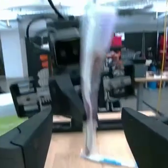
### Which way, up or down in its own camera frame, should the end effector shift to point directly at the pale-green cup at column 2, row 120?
down

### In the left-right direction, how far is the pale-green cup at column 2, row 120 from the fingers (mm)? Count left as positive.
+170

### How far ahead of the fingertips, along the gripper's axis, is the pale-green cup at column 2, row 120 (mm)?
215

